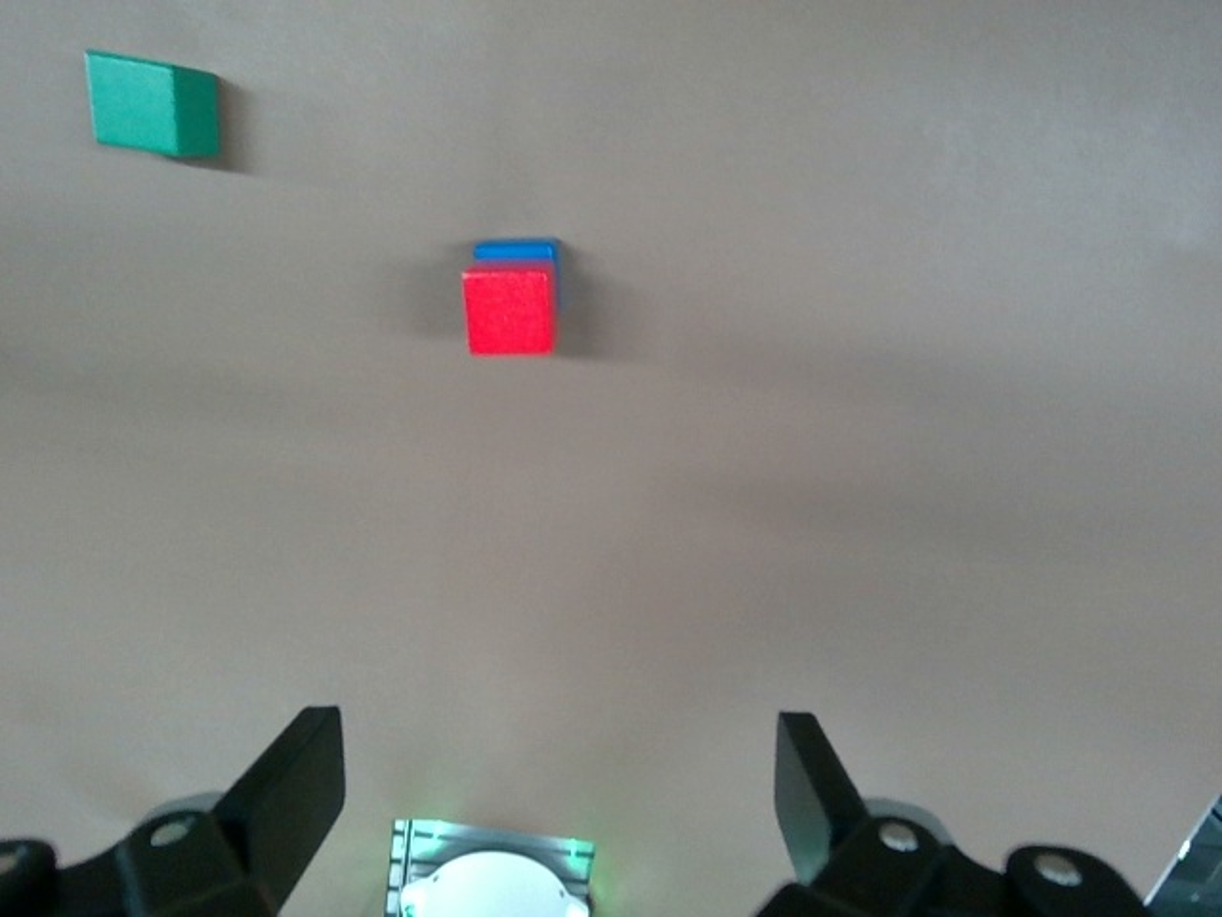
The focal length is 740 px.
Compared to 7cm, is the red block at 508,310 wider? Nope.
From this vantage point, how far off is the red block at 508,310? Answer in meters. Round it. Roughly 0.43m from the viewpoint.
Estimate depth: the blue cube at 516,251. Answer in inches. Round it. I'd estimate 18in.
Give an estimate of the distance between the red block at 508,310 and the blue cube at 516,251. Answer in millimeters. Approximately 57mm.
